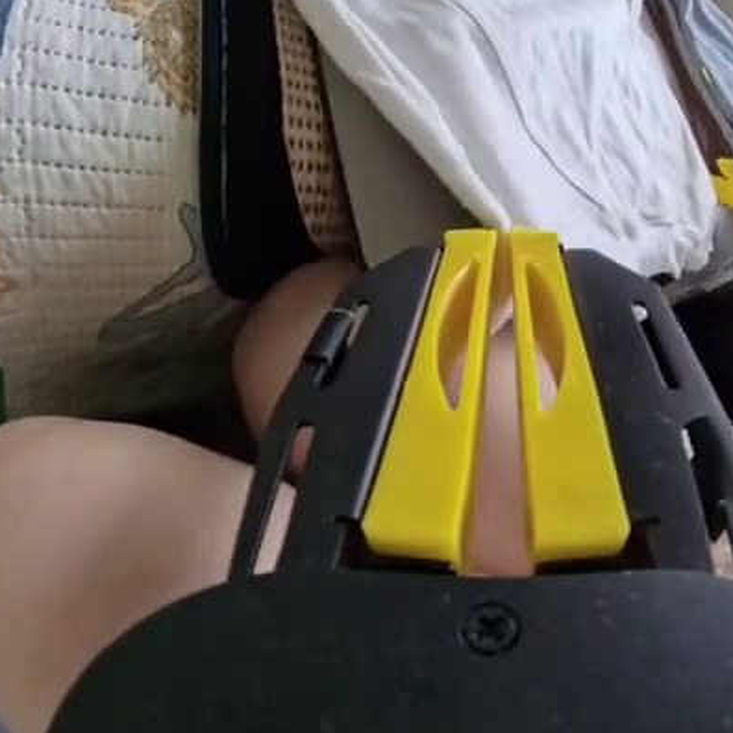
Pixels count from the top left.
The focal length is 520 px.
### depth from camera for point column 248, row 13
226 mm

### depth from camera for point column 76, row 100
191 mm

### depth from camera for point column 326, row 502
75 mm

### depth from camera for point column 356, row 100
238 mm

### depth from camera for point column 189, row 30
221 mm

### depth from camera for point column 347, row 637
57 mm

